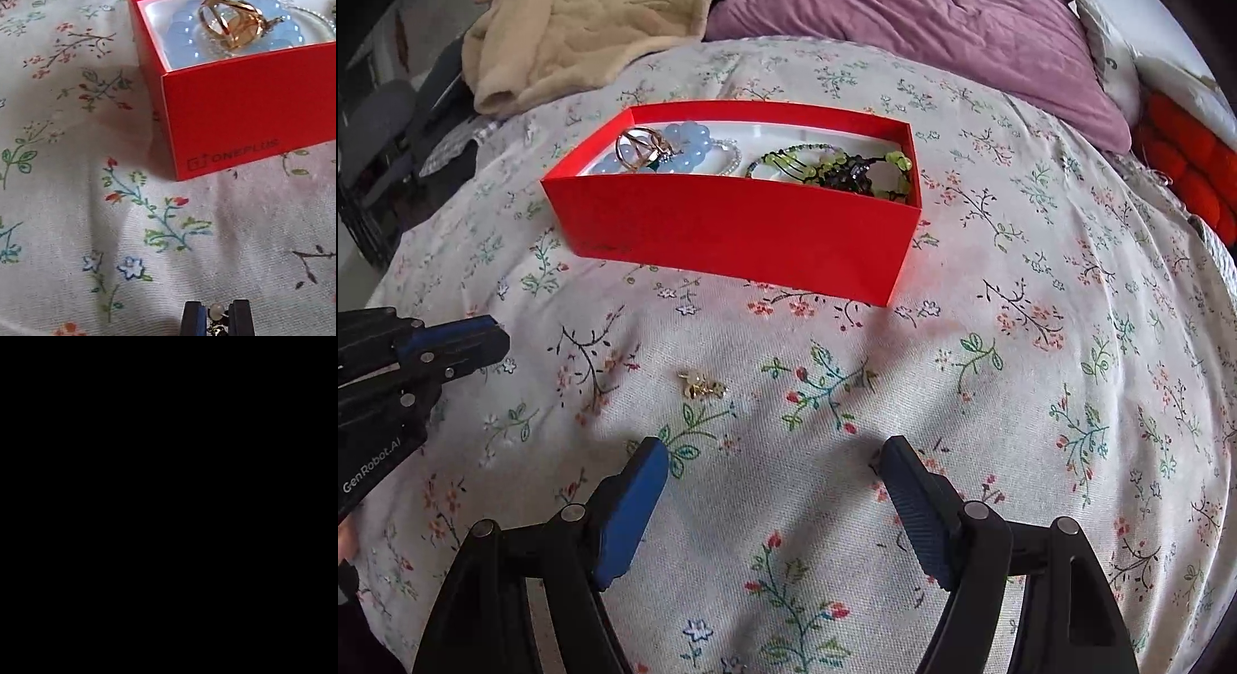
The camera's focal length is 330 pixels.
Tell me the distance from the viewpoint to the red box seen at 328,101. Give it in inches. 6.1
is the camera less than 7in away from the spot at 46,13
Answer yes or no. No
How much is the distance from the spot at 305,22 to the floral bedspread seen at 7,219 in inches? 6.7
